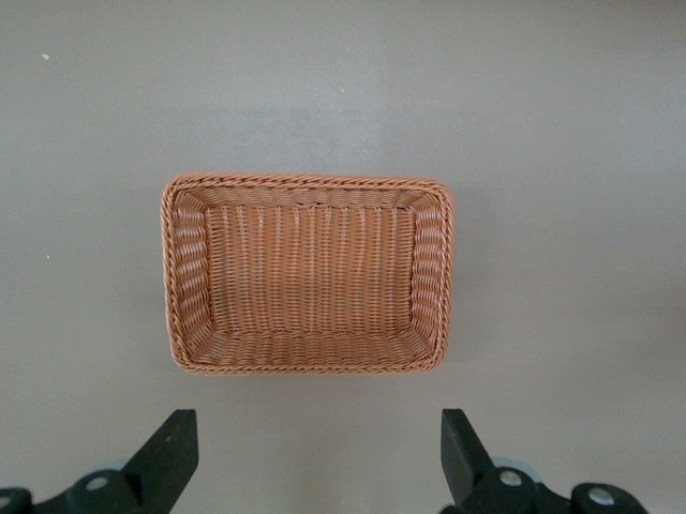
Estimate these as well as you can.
Tell me whether the brown basket at (x=298, y=273) is left or right of the end effector. Reply in plain English. Left for the brown basket at (x=298, y=273).
Tell me whether the jaws would still fall short of the brown basket at (x=298, y=273) once pushed 90 cm along their axis. Return a boolean. False
Quick one: in the hand's frame, is the brown basket at (x=298, y=273) up or down from the tool line, and how far in cm? Reply in plain English. You need 1.2 cm up.
